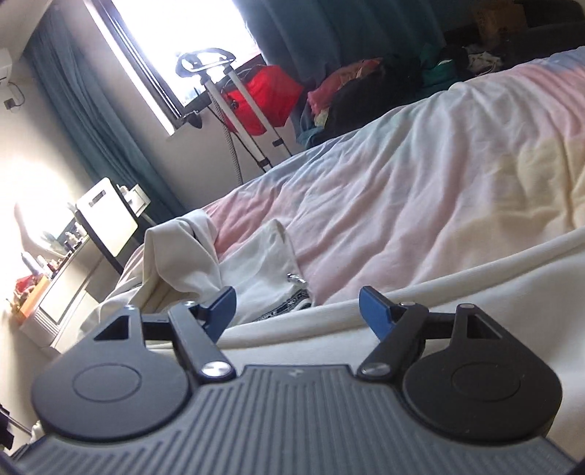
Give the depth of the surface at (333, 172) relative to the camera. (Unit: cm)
About 40.5 centimeters.

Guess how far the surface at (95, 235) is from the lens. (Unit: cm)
About 109.1 centimeters.

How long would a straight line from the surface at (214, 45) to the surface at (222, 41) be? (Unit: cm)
About 6.3 centimeters.

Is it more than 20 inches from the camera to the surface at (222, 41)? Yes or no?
Yes.

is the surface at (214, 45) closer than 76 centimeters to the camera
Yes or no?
No.

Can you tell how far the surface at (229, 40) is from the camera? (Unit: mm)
About 1304 millimeters.

